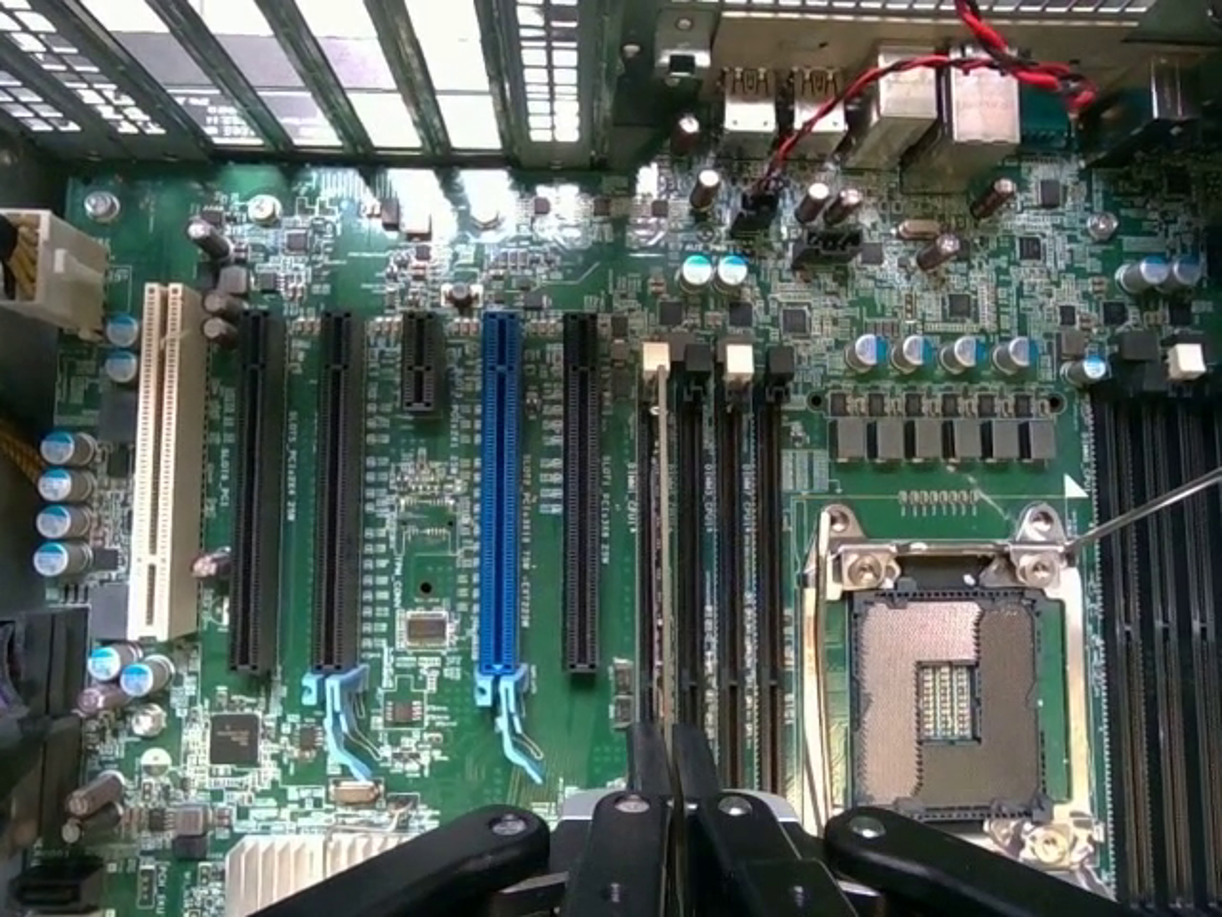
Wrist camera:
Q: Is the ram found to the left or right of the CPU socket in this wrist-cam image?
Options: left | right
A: left
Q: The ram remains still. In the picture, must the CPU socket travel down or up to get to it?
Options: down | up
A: up
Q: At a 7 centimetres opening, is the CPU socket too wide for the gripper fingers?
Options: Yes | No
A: No
